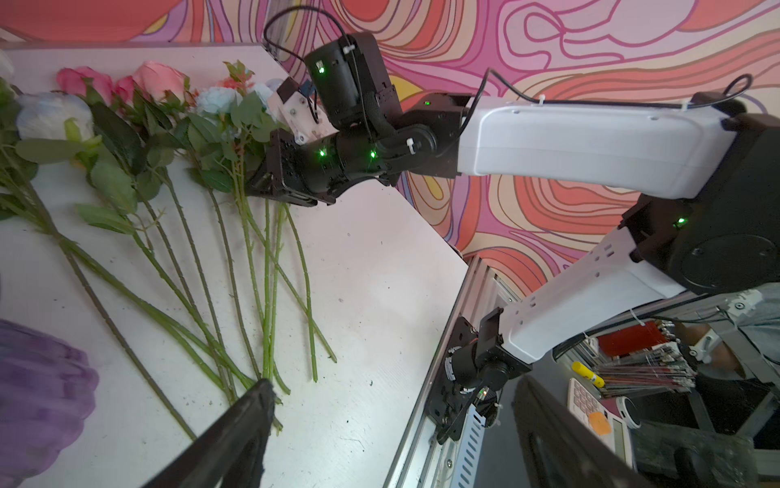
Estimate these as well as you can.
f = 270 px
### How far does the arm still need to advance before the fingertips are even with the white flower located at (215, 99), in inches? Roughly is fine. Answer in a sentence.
Depth-wise, along the approach, the white flower located at (215, 99) lies in front of the fingers by 14 inches.

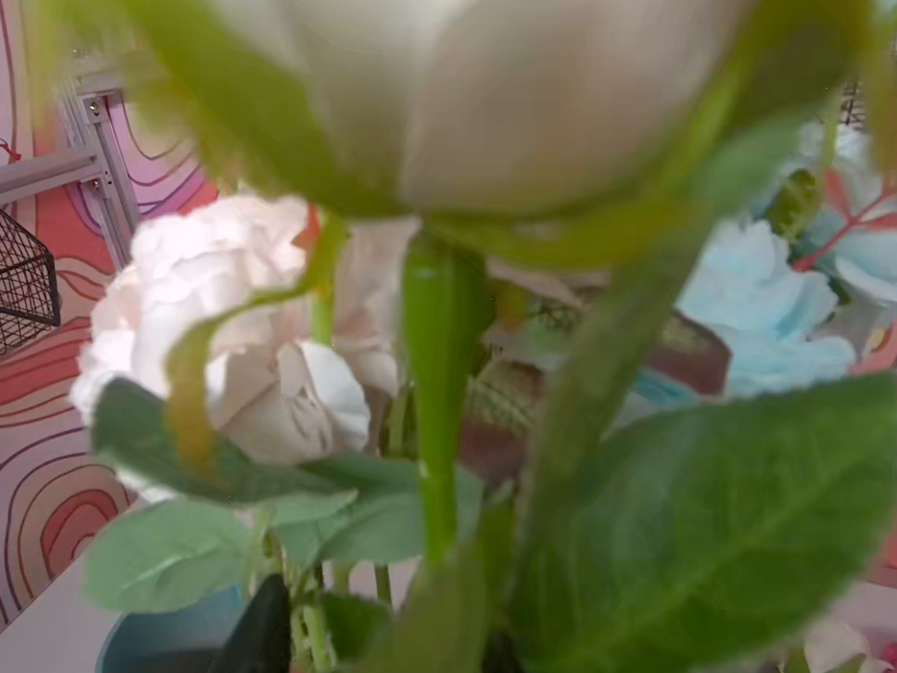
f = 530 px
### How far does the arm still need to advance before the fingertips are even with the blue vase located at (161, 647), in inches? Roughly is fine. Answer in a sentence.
Depth-wise, along the approach, the blue vase located at (161, 647) lies in front of the fingers by 4 inches.

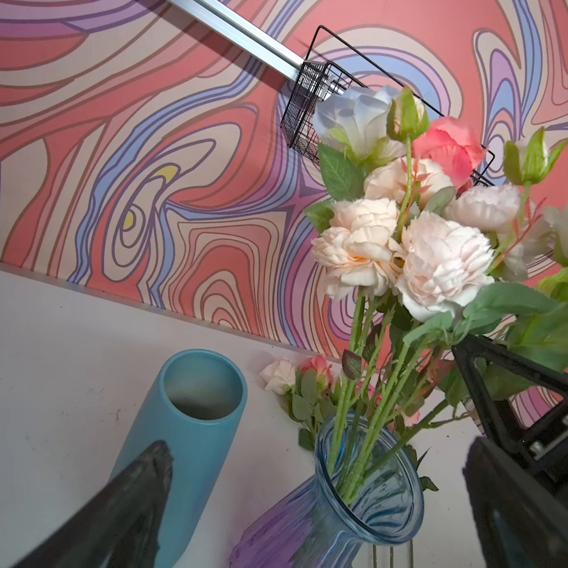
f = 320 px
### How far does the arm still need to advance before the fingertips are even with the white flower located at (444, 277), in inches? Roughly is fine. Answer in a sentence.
Depth-wise, along the approach, the white flower located at (444, 277) lies in front of the fingers by 4 inches.

